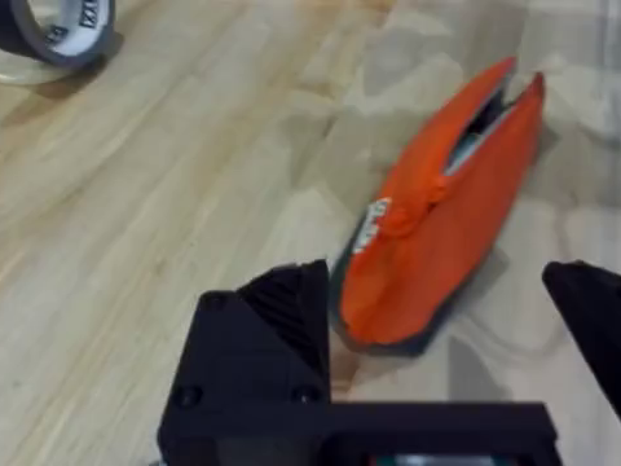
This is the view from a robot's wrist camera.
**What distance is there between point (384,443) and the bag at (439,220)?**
Roughly 17.6 centimetres.

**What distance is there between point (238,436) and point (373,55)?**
Roughly 41.7 centimetres.

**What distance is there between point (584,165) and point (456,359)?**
Roughly 22.2 centimetres.

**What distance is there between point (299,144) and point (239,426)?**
Roughly 30.3 centimetres.

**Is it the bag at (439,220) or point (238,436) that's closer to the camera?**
Point (238,436), I think.

